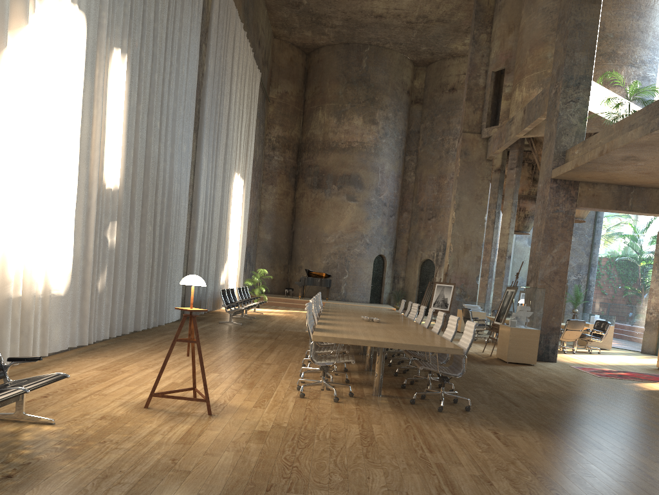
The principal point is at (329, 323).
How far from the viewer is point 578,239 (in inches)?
721

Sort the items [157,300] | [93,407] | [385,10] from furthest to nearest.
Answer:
1. [385,10]
2. [157,300]
3. [93,407]

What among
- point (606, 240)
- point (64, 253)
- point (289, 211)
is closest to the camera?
point (64, 253)

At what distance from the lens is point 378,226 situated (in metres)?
25.7

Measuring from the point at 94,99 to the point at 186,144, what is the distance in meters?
4.64

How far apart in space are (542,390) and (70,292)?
22.3 ft

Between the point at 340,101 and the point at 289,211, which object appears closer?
the point at 340,101

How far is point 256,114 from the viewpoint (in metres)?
21.1

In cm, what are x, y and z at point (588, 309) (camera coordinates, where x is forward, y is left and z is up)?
(2945, -1349, 75)

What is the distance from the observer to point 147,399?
5.67 m

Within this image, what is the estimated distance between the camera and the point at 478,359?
449 inches

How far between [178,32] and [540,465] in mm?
10567

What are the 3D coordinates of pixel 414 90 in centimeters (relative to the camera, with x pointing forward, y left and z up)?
(2664, -399, 1099)

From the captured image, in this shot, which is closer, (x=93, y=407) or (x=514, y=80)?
(x=93, y=407)

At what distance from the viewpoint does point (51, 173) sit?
6.78 meters

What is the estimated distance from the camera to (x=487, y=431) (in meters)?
5.64

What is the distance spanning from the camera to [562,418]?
6577mm

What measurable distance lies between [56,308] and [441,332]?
12.5 m

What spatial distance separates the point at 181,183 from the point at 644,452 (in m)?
10.1

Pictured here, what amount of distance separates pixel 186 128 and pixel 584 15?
862cm

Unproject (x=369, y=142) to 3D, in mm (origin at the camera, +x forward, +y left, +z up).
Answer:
(25032, -1780, 8014)

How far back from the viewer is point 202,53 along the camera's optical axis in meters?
13.6

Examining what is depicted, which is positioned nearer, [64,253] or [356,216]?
[64,253]
